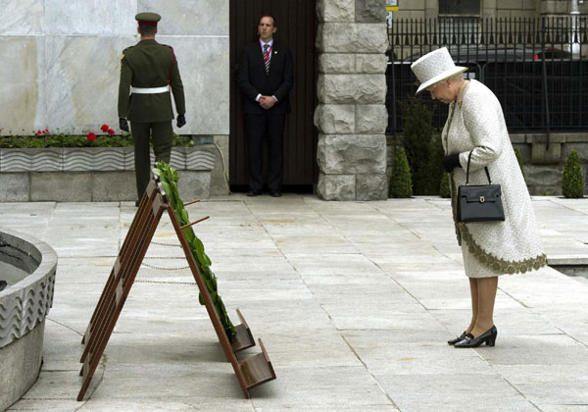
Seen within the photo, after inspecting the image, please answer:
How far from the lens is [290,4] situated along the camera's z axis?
15414 millimetres

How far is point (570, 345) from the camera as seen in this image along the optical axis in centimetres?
711

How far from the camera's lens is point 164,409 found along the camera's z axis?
568 cm

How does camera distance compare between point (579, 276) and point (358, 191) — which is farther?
point (358, 191)

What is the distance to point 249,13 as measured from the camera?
15.4 meters

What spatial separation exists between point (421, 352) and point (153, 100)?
23.4ft

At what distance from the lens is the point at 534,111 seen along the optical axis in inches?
672

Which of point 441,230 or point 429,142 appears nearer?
point 441,230

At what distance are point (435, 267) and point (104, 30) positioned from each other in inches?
256

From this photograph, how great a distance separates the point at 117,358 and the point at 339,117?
333 inches

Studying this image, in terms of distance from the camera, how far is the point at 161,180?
6.18m

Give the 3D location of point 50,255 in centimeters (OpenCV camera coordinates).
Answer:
(-136, 28, 645)

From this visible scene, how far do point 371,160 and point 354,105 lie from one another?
74 centimetres

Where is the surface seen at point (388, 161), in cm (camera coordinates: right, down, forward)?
(131, -62, 1598)

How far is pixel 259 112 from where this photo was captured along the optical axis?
49.2 ft

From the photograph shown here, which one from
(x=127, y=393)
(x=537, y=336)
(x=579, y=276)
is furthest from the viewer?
(x=579, y=276)

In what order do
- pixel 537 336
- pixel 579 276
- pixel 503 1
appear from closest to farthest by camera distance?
1. pixel 537 336
2. pixel 579 276
3. pixel 503 1

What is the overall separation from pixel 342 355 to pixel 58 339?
5.86 feet

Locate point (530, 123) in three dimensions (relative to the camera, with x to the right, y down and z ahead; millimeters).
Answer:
(3497, -1224, 17062)

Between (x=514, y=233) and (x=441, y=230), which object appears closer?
(x=514, y=233)

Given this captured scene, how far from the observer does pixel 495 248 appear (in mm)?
6949

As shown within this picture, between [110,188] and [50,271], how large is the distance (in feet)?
27.9

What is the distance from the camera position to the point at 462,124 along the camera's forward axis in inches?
279
